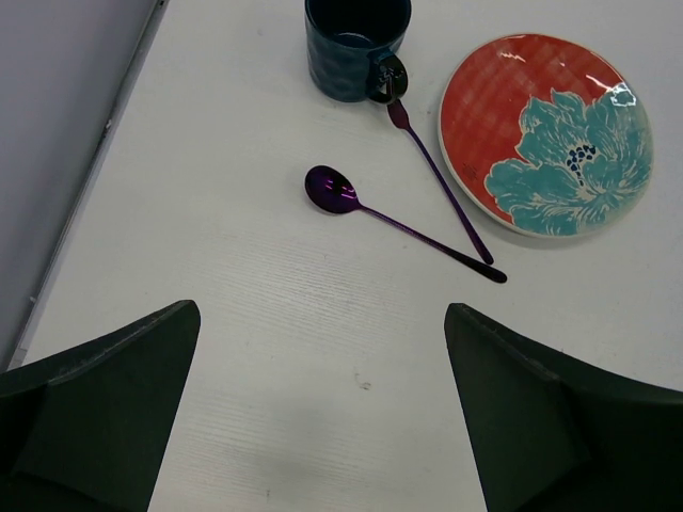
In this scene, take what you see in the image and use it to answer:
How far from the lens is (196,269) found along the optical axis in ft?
1.217

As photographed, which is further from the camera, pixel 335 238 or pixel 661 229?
pixel 661 229

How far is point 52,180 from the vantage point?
0.387 meters

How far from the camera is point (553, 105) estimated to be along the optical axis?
1.374 ft

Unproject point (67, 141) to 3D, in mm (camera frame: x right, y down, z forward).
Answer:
(-257, -116, 393)

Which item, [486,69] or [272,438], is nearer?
[272,438]

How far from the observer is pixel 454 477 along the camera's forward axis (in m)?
0.351

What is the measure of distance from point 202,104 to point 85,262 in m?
0.183

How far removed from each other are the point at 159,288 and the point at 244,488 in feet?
0.598

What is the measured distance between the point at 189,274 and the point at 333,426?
182mm

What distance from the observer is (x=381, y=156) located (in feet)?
1.331

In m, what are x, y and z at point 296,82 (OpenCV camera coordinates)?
(-0.041, -0.180, 0.415)

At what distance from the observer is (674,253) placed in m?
0.407

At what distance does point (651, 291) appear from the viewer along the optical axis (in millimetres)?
397

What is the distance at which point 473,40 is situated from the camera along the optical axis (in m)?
0.441

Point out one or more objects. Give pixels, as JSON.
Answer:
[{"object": "mug", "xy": [352, 48]}]

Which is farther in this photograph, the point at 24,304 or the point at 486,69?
the point at 486,69

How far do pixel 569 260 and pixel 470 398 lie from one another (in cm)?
33.4
